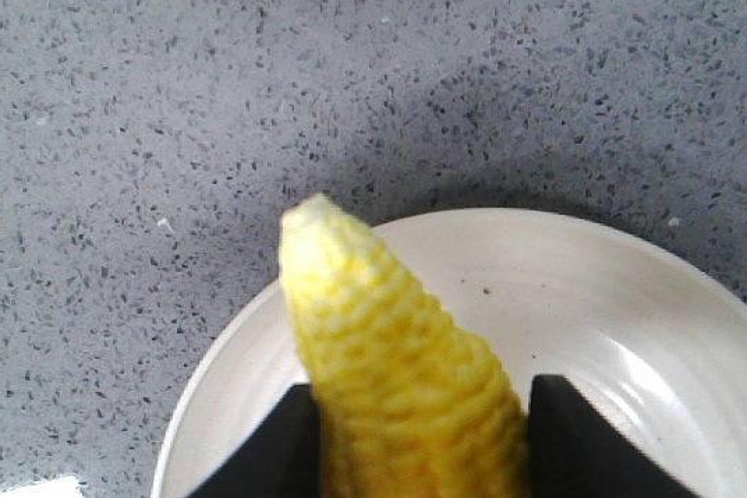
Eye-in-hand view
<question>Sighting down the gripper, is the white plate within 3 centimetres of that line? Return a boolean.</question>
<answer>False</answer>
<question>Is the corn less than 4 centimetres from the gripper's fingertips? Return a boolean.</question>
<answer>True</answer>
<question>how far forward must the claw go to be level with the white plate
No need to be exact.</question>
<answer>8 centimetres</answer>
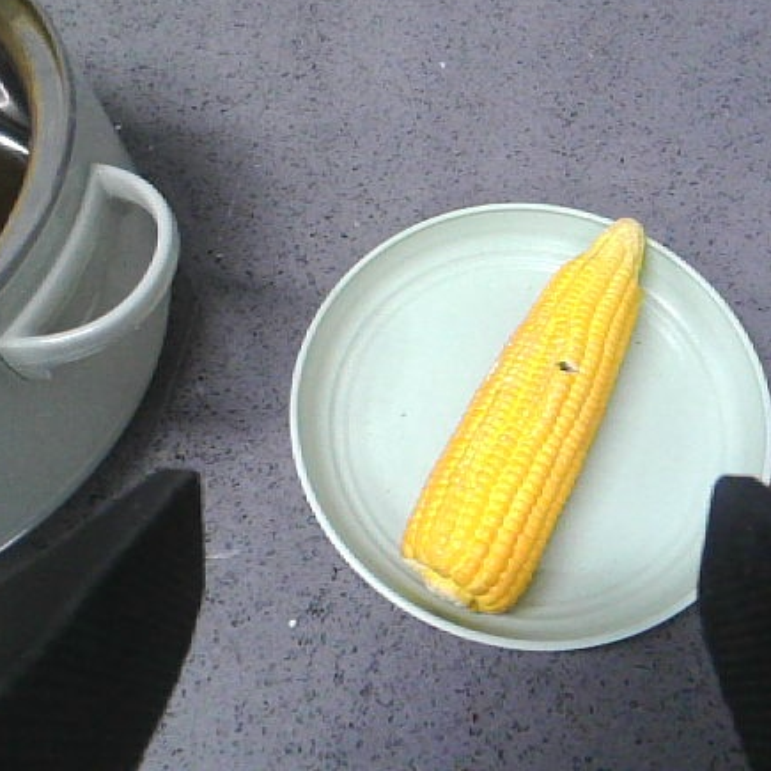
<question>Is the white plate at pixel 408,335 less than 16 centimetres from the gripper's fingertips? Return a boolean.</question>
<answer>False</answer>
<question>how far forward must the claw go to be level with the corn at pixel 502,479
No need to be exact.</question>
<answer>17 centimetres</answer>
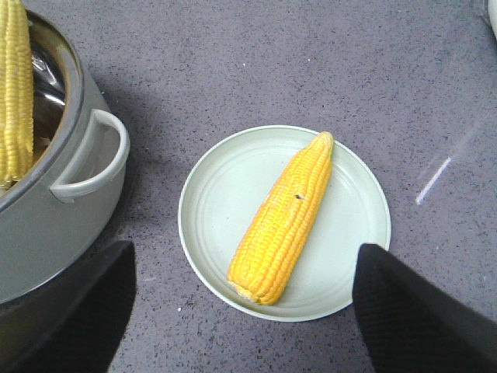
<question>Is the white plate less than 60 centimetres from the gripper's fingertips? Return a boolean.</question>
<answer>True</answer>
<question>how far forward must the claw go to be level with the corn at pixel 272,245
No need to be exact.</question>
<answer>17 centimetres</answer>
